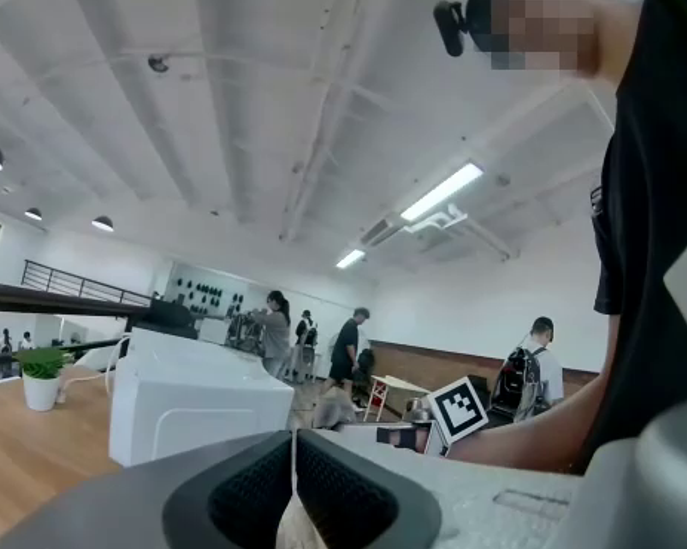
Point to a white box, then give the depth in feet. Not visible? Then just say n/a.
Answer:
(x=193, y=402), 0.8 feet
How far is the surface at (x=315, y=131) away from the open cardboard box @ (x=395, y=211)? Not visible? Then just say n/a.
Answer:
n/a
